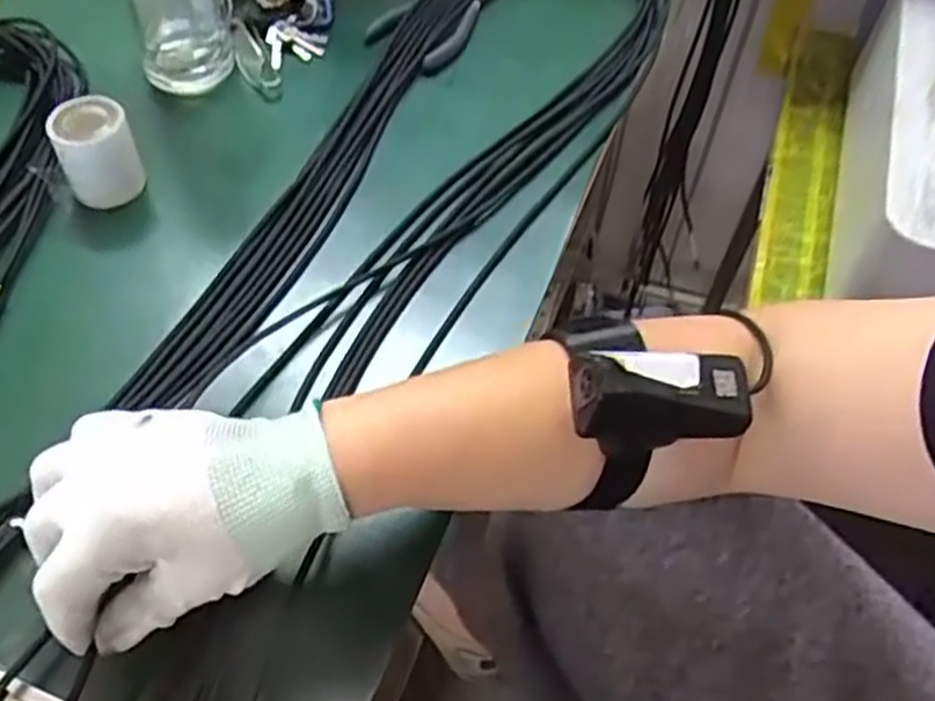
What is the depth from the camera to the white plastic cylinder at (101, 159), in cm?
52.9
